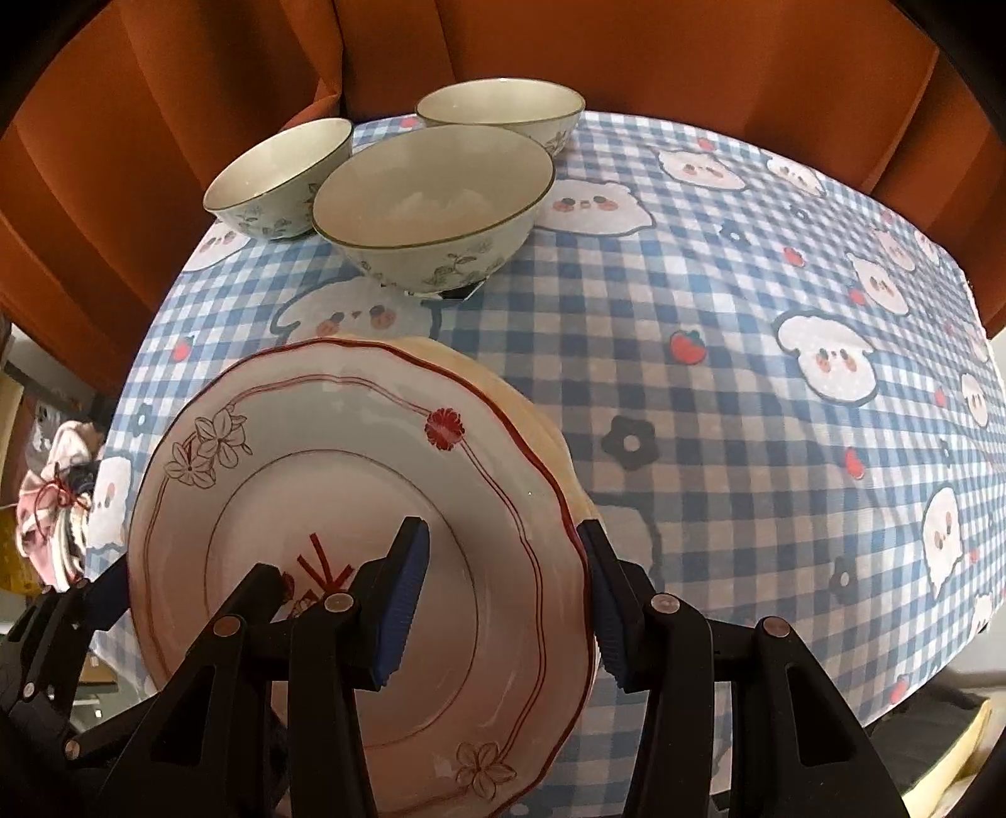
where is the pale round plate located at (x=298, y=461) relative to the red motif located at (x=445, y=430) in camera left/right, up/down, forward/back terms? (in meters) 0.059 left; 0.012 down; 0.016 forward
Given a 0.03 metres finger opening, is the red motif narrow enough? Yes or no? Yes
